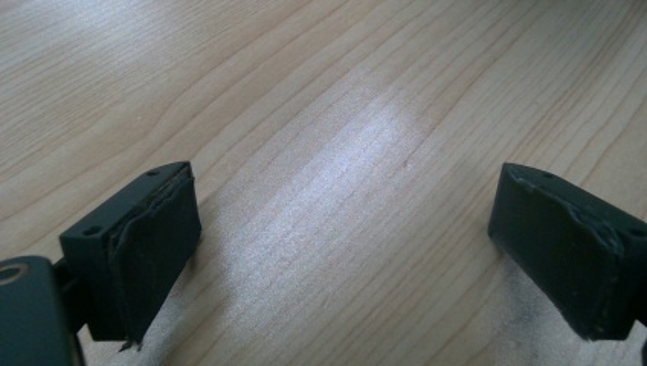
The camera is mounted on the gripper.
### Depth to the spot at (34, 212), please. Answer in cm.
I'd say 10.2 centimetres.

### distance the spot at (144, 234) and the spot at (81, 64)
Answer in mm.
Estimated: 98 millimetres.

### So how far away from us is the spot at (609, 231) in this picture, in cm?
Roughly 6.0 centimetres from the viewpoint.

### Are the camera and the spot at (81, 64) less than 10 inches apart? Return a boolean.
True

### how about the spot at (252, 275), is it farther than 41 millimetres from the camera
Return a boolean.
True

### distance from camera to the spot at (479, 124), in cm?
I'd estimate 11.8 centimetres.

